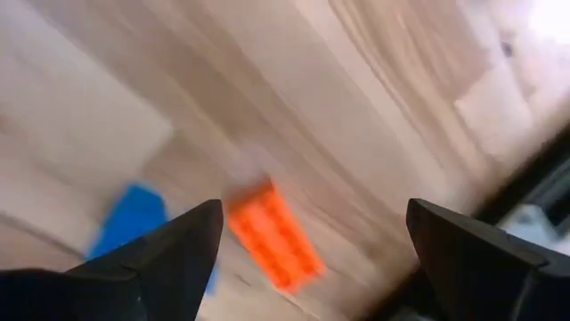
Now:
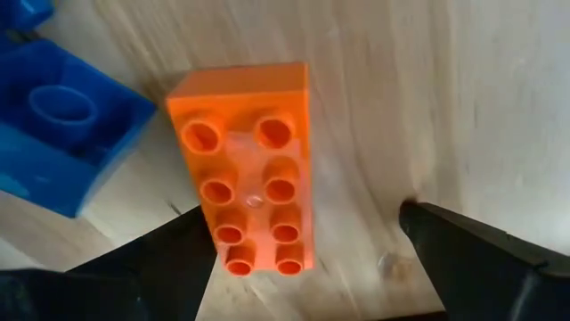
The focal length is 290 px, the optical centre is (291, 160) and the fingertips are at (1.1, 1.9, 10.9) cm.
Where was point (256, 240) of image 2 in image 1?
[287, 268]
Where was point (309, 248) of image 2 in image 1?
[317, 261]
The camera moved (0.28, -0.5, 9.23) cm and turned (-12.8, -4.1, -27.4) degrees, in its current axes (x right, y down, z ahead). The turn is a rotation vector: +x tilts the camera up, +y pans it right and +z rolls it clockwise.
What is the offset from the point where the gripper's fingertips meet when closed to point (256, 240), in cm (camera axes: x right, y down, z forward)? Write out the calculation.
In image 1: (287, 268)
Lens distortion: small
Corrected for the turn = (287, 268) rotated by (12.8, 4.1, 27.4) degrees = (275, 193)
Disparity in y = 193 - 240 = -47 px
Pixels from centre = 193 - 160 = 33 px
Depth = (focal length × move down - pixels from centre × move ahead) / disparity = (290 × (-0.5) - 33 × 9.23) / (-47) = (-145 - 304.59) / (-47) = -449.59 / (-47) = 9.6 cm
Right of the camera = (x - centre x) × depth / focal length = (256 - 291) × 9.6 / 290 = -1.2 cm
Down from the camera = (y - centre y) × depth / focal length = (240 - 160) × 9.6 / 290 = 2.6 cm
From the fingertips = (right, down, depth) - fingertips = (-1.2, 2.6, 9.6) - (1.1, 1.9, 10.9) = (-2.3, 0.7, -1.3) cm
Would closing now pinch that exact spot? maybe
